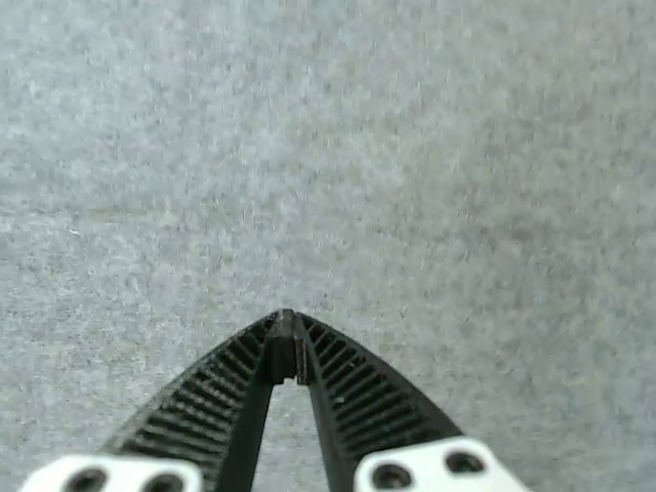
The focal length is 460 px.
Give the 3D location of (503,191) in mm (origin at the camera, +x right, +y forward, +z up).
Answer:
(119, 301, 33)

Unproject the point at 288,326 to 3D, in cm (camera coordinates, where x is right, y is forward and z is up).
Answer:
(-0.8, 12.0, -2.1)

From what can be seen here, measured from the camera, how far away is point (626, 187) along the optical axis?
0.30 m

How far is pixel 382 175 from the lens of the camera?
0.989 feet

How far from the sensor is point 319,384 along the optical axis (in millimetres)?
98

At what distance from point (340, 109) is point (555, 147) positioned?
0.14 metres

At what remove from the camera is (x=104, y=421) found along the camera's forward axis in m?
0.29

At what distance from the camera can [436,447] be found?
7.6 cm

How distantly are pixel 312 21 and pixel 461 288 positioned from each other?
19.9 cm

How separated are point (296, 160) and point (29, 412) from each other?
9.06 inches

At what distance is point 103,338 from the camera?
294mm

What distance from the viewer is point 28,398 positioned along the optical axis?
0.956 feet

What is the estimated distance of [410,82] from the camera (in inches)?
12.04

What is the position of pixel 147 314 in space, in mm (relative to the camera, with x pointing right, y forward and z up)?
(-108, 295, -45)

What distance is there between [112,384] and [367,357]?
0.792ft

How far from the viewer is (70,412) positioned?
0.29 m

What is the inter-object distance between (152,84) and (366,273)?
18.6 cm

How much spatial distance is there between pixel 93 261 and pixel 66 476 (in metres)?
0.25
